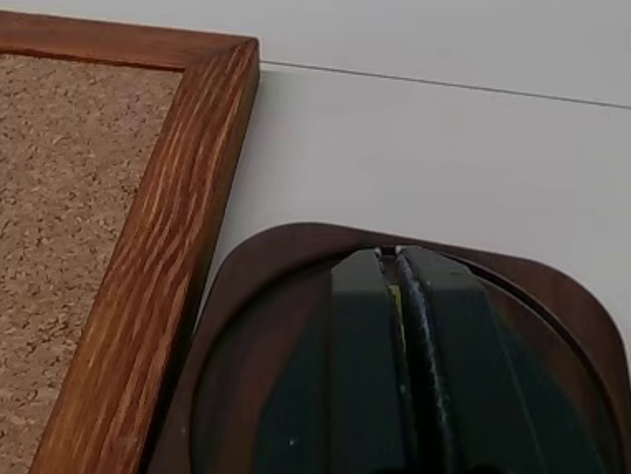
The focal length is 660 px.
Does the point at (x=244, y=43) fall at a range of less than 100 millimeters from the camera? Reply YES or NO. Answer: NO
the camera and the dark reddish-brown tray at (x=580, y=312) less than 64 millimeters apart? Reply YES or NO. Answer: NO
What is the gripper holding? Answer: Nothing that can be seen
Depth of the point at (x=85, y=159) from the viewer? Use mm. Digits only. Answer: 163
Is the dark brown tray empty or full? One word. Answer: Empty
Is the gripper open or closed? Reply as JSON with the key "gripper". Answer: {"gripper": "closed"}
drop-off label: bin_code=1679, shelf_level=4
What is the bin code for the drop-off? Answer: 1679
